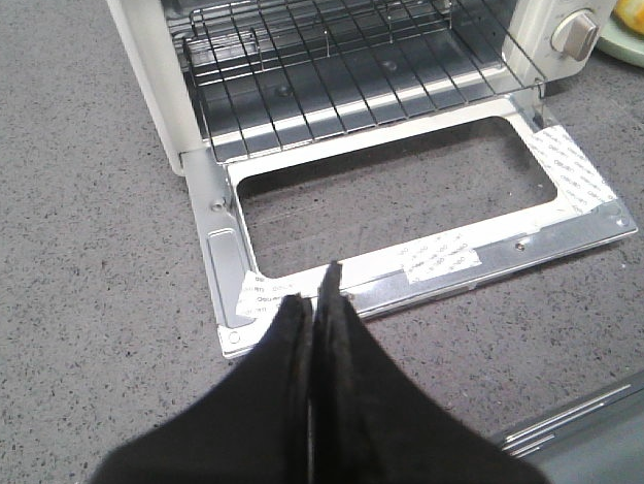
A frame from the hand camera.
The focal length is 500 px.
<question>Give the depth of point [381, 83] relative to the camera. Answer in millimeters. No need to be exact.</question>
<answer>about 421 mm</answer>
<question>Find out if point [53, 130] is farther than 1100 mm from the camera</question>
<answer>no</answer>
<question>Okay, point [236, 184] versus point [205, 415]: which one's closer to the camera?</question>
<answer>point [205, 415]</answer>
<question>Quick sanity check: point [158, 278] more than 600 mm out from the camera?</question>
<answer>no</answer>
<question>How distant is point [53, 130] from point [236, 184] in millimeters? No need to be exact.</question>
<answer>about 209 mm</answer>
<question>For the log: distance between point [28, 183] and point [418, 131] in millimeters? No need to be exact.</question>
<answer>about 323 mm</answer>
